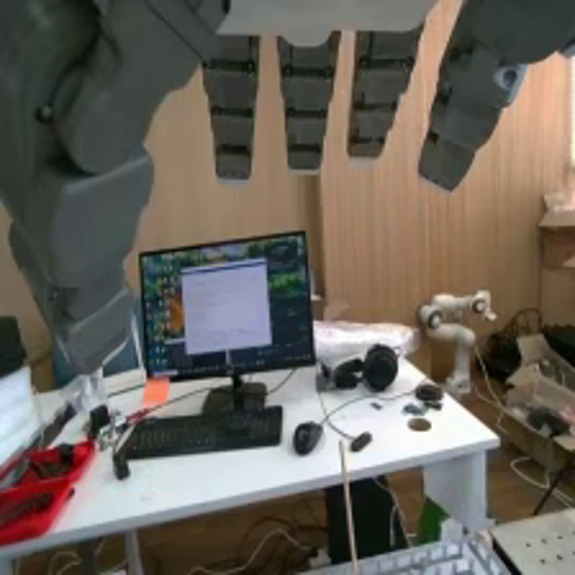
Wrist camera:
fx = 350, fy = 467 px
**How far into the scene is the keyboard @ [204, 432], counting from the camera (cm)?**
~97.4 centimetres

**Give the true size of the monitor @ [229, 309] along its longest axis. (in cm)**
~53.3 centimetres

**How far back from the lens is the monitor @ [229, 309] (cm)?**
~111.8 centimetres

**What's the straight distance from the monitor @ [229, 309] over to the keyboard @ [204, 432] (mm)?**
~293 millimetres

